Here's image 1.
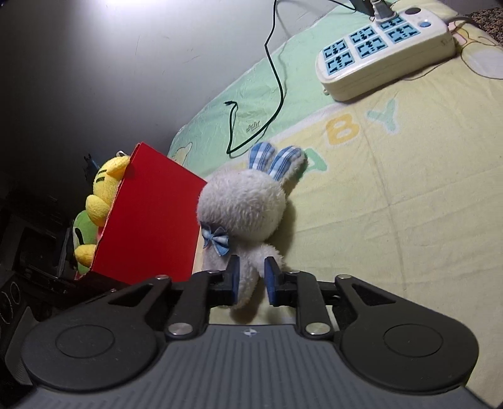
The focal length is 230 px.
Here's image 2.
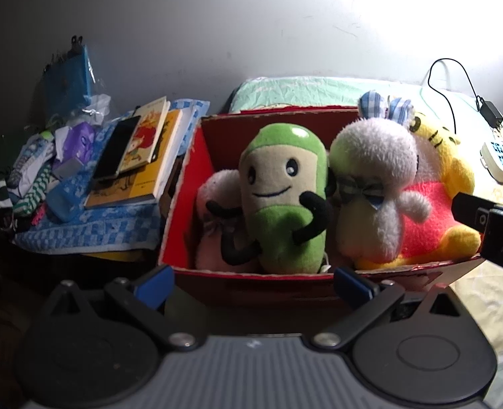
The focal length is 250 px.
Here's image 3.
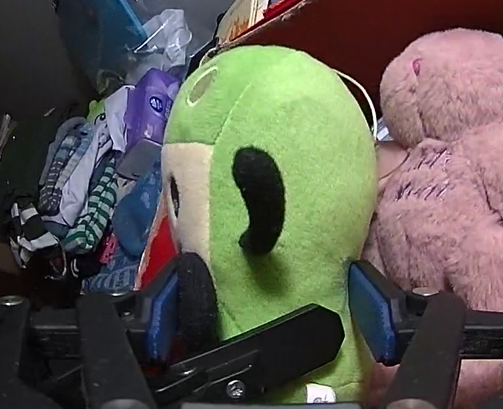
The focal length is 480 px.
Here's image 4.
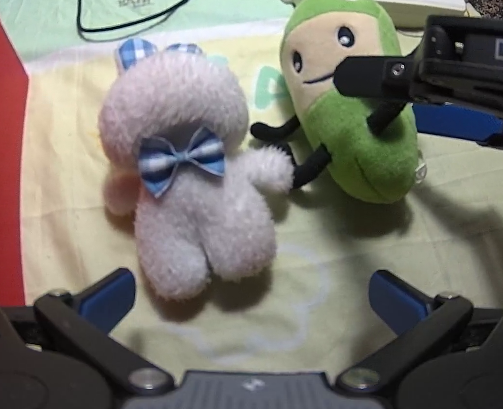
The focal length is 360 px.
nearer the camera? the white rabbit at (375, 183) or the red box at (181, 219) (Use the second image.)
the white rabbit
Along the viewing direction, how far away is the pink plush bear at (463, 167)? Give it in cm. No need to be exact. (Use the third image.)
15 cm
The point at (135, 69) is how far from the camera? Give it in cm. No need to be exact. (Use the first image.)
52 cm
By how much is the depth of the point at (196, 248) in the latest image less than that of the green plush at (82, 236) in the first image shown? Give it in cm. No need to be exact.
15 cm
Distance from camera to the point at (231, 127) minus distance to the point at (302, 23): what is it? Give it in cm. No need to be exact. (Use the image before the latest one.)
-10 cm
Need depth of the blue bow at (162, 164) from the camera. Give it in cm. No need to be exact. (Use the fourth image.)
16 cm
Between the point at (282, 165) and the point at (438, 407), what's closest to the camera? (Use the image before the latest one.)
the point at (438, 407)
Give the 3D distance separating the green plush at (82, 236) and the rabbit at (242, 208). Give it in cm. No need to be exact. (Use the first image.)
32 cm
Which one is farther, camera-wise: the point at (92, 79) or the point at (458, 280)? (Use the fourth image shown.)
the point at (92, 79)
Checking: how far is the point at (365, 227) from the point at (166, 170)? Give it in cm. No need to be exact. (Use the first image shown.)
27 cm
